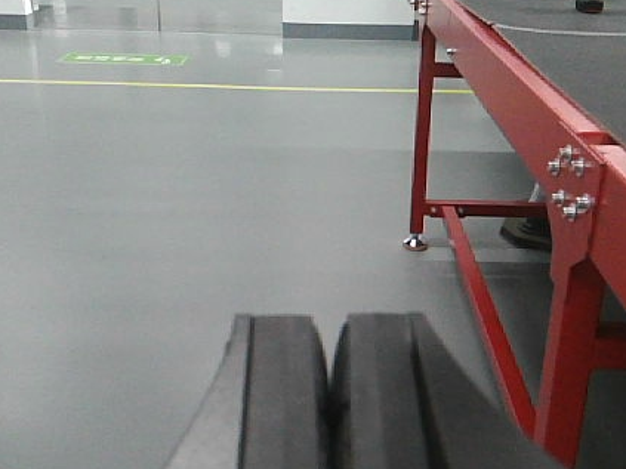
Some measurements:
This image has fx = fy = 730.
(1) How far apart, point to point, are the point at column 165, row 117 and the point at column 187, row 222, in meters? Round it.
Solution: Roughly 1.20 m.
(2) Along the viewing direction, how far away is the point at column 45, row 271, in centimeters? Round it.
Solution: Roughly 206 cm.
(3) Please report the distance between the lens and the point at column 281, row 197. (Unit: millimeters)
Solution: Roughly 2544 mm.
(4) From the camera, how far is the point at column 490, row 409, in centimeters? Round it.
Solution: Roughly 10 cm.
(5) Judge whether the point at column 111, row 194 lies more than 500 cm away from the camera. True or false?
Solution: False.
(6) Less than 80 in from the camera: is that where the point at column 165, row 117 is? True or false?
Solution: False.
